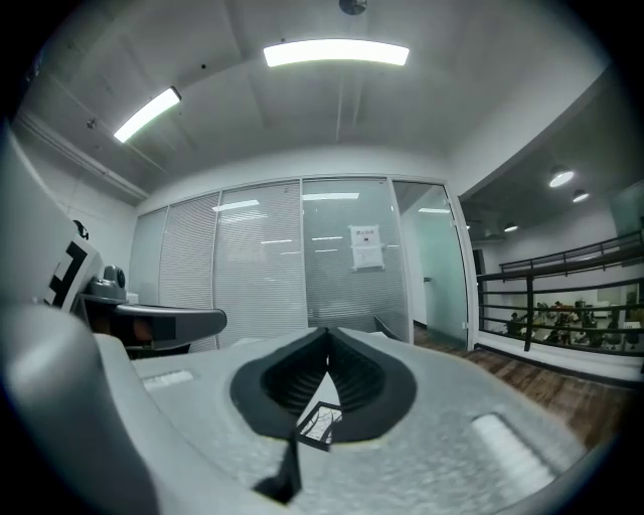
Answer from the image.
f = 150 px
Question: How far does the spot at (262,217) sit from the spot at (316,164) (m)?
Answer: ~1.04 m

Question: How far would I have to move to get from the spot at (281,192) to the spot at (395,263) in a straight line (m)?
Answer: ~1.66 m

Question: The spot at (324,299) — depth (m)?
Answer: ~1.62 m

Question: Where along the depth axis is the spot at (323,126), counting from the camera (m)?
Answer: ~2.04 m

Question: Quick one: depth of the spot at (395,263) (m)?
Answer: ~1.68 m

